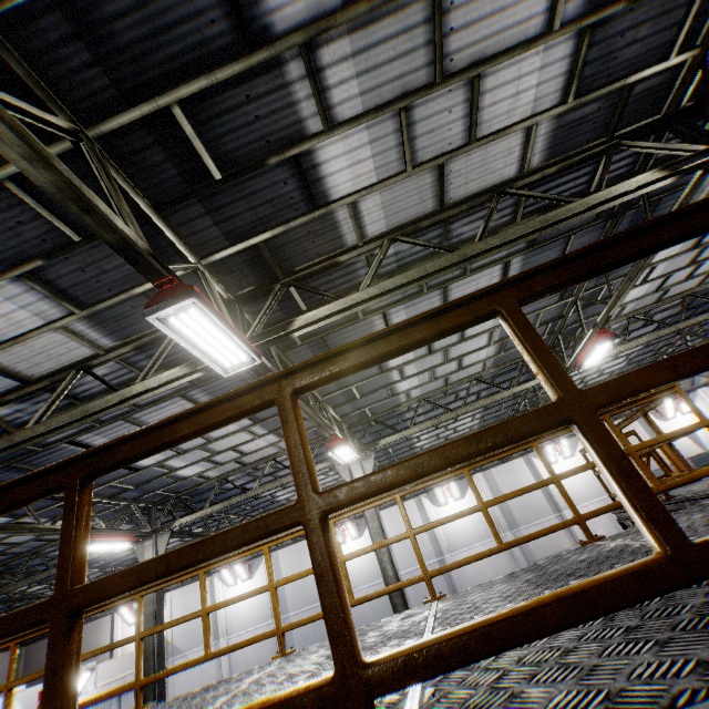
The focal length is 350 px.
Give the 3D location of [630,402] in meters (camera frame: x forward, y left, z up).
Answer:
(4.77, -3.72, -0.65)

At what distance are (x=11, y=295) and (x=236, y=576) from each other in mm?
26623

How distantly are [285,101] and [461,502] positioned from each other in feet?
83.1

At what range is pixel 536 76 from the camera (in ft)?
14.9

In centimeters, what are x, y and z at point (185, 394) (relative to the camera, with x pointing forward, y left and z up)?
(794, 378, -91)

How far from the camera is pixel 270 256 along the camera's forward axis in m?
5.47

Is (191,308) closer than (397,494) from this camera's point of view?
Yes

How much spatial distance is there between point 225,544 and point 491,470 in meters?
26.5

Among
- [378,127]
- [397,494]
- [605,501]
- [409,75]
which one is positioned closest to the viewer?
[409,75]

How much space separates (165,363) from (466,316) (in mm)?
6830

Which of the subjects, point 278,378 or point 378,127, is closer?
point 278,378

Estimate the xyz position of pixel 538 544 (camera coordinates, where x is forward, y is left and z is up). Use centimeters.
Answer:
(2211, -1150, -1185)

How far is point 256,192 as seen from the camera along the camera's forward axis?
464cm

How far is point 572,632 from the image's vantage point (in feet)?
5.50

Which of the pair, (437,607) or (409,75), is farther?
(409,75)

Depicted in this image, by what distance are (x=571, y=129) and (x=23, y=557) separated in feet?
67.0

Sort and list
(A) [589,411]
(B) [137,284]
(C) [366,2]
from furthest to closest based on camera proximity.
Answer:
(B) [137,284] → (C) [366,2] → (A) [589,411]

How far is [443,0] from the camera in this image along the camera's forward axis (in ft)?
11.8

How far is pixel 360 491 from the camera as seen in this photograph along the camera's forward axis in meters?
1.25

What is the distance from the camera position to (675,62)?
16.0 ft

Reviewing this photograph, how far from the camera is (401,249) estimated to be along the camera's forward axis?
6.32 meters

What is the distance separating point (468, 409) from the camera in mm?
11797

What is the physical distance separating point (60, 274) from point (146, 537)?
10905mm
